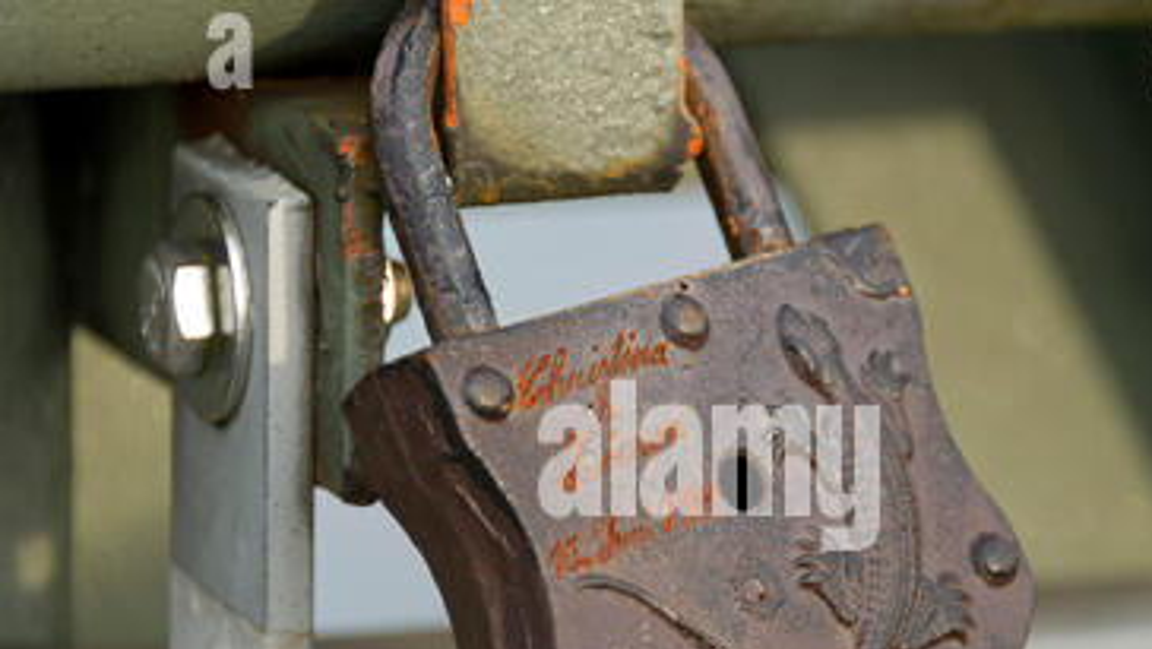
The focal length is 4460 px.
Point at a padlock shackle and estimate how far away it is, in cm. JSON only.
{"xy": [732, 156], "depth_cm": 65.2}
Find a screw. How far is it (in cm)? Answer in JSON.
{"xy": [181, 308], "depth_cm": 65.6}
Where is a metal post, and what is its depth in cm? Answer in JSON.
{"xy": [251, 552], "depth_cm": 66.1}
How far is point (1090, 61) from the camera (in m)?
0.931
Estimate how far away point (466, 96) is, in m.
0.631
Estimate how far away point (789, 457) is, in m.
0.624
